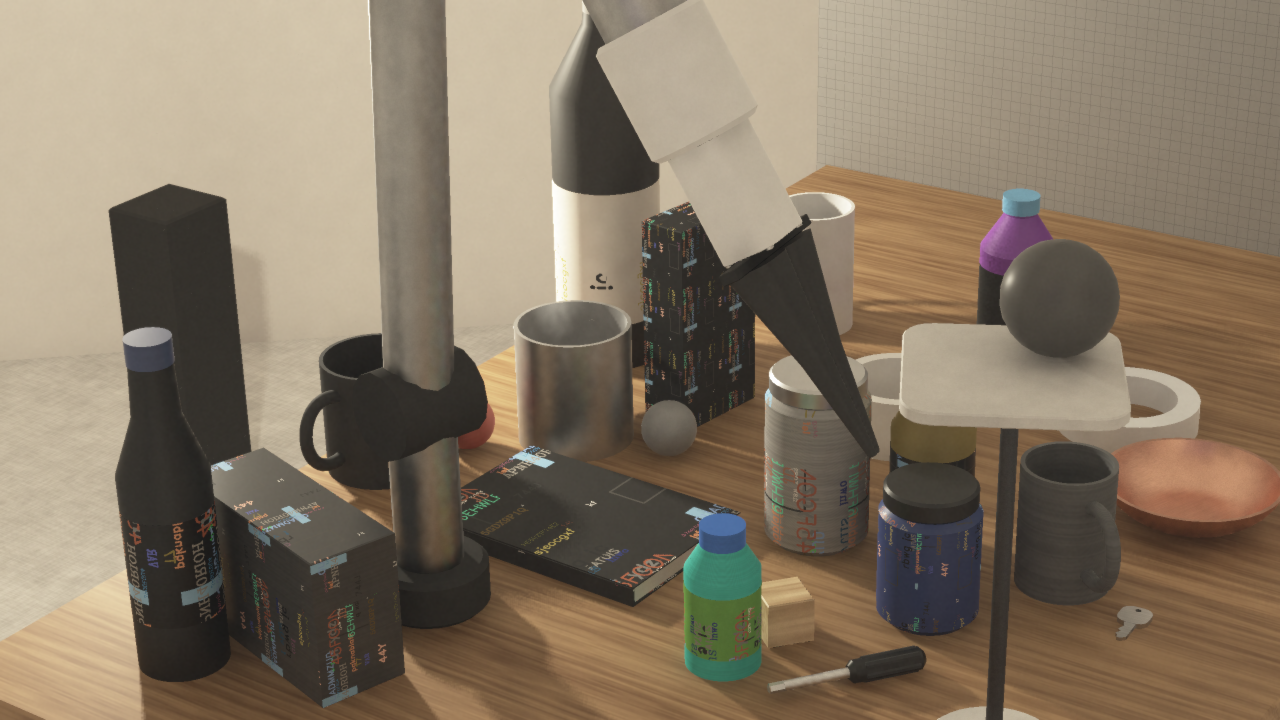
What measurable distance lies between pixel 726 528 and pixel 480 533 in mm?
245

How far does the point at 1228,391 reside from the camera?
1859 mm

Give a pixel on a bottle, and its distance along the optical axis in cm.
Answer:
[168, 523], 144.7 cm

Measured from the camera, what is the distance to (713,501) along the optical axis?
170.5cm

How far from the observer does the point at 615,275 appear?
6.176 ft

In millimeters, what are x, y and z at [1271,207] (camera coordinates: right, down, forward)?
(575, -139, 2103)

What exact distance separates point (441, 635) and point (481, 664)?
0.154 ft

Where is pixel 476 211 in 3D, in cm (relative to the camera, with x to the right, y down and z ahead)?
(-28.9, -26.3, 408.9)

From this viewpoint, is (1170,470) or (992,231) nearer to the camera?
(1170,470)

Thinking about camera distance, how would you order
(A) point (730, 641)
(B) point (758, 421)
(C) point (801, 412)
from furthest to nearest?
(B) point (758, 421) > (C) point (801, 412) > (A) point (730, 641)

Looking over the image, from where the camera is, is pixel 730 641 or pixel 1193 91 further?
pixel 1193 91

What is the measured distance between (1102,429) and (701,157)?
27.2 centimetres

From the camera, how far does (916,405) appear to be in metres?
1.25

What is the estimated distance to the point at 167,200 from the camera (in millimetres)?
3421

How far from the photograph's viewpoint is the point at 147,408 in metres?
1.43

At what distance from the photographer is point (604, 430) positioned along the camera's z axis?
176.3 centimetres

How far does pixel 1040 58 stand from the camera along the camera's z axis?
2182 mm

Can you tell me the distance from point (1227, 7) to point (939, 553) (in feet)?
2.58
